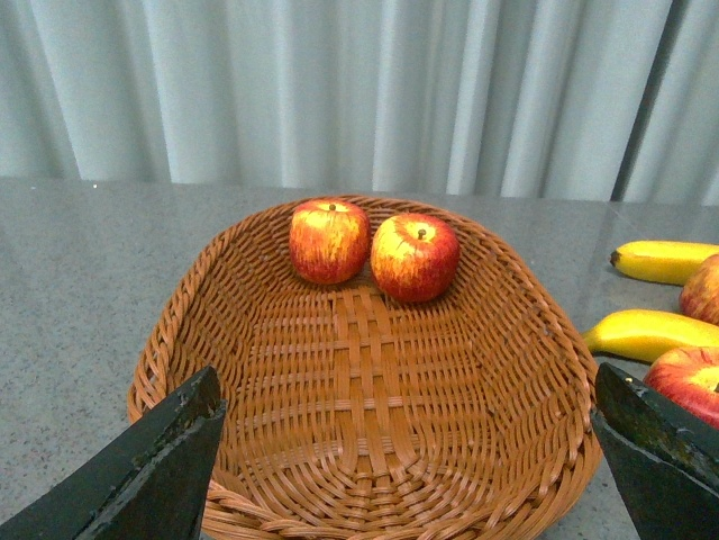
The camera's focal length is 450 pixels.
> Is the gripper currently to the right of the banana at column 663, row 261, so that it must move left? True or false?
False
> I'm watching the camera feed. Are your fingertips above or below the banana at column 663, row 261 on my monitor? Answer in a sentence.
The fingertips appear below the banana at column 663, row 261 in the frame.
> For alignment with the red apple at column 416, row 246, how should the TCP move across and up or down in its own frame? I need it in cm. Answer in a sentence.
You'd move 3.5 cm to the right and 8.1 cm down.
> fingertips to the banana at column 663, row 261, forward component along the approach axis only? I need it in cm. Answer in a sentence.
That'd be 30.5 cm.
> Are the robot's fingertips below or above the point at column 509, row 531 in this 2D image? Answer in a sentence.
In the 2D image, the robot's fingertips are above the point at column 509, row 531.
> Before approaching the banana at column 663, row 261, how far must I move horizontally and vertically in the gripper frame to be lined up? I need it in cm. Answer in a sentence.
In gripper coordinates, pointing the fingers straight at the banana at column 663, row 261 calls for a shift of 28.9 cm to the right and 13.5 cm down.
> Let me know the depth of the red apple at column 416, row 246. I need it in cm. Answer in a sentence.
I'd estimate 33.8 cm.
